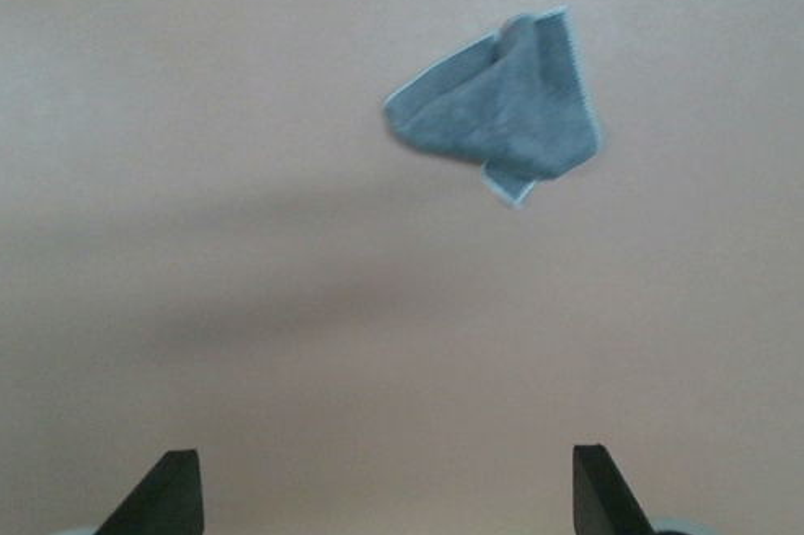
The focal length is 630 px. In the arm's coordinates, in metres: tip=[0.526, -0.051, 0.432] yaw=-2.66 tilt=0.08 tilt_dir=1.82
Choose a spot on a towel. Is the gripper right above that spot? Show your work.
Towel: at (503, 105)
Spot straight below the gripper: (425, 198)
Gap right in the image ≈ 0.065 m
Gap up in the image ≈ 0.086 m
Image right, in the arm's axes = (cos(yaw), sin(yaw)) = (cos(-2.66), sin(-2.66)) = (-0.886, -0.463)
Image up, in the arm's axes = (-sin(yaw), cos(yaw)) = (0.463, -0.886)
Move = gap right × image right + gap up × image up = 0.065 × (-0.886, -0.463) + 0.086 × (0.463, -0.886) = (-0.018, -0.106) m
New position = tip + move = (0.526, -0.051) + (-0.018, -0.106) = (0.508, -0.157) m
Distance to move = √((-0.018)² + (-0.106)²) = 0.108 m
Lined up (within 0.02 m)? 0.108 ≥ 0.02, so no
